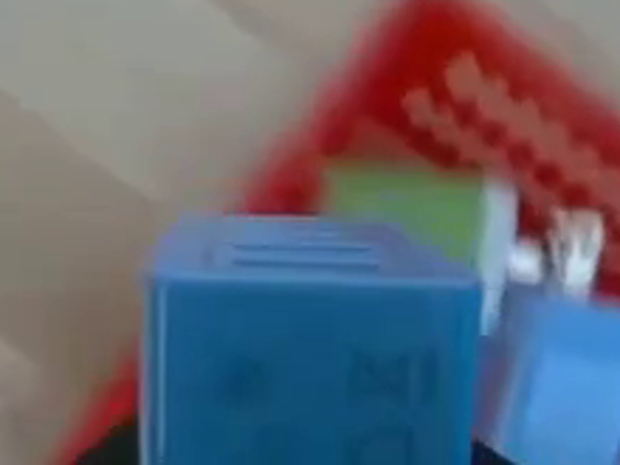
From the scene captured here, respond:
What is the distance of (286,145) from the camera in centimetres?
21.8

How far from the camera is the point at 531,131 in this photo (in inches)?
7.17

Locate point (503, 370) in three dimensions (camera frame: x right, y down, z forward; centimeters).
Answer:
(3.6, 2.6, 17.6)

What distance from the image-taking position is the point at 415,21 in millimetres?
167

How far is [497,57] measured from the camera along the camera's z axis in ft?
0.551

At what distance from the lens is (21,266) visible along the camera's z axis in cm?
21.1

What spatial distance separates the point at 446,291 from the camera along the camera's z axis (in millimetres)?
73

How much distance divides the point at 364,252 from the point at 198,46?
13.7 centimetres

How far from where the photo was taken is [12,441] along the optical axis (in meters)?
0.213

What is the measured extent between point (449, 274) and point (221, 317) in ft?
0.062

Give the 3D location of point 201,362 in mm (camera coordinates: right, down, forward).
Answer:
(-9, 10, 71)

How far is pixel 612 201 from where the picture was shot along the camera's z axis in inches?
7.41

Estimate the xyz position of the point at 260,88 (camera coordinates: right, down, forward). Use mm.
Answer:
(-12, -33, 216)

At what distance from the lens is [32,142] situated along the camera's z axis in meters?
0.211
